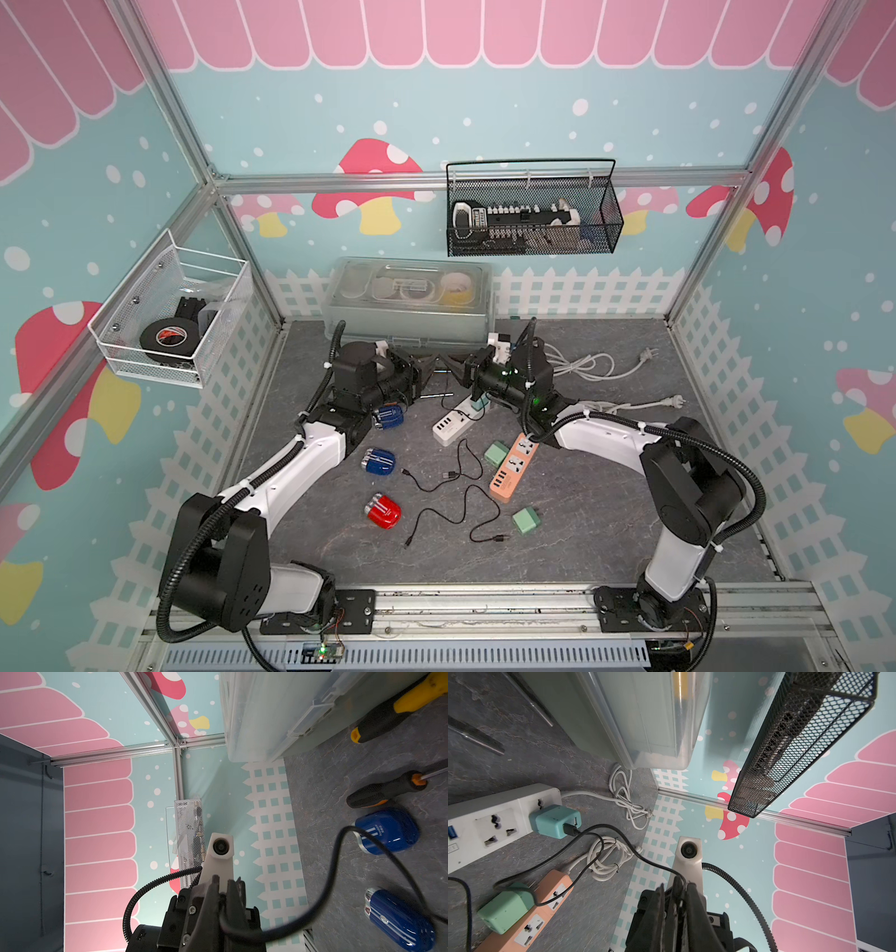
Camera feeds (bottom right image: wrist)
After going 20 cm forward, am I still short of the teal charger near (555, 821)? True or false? false
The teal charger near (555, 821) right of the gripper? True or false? false
